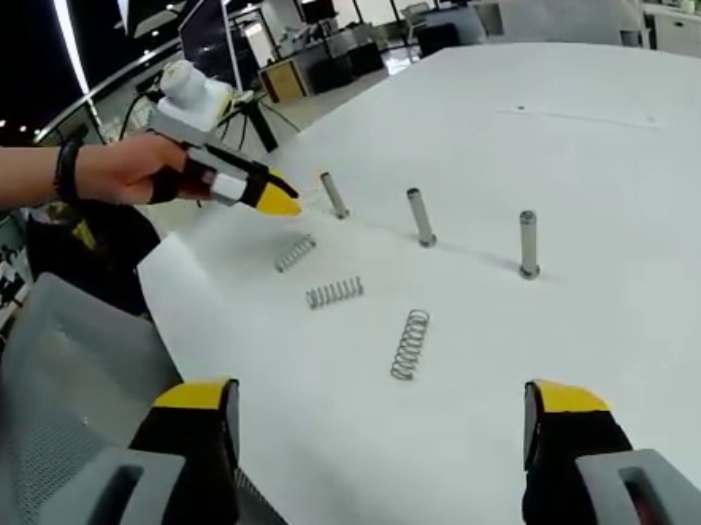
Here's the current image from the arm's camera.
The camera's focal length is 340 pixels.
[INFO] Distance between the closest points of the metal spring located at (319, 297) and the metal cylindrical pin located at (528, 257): 0.137 metres
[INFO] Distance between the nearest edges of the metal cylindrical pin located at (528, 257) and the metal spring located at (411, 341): 0.080 metres
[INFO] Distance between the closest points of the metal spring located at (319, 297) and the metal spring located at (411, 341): 0.057 metres
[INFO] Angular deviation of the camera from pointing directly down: 52 degrees
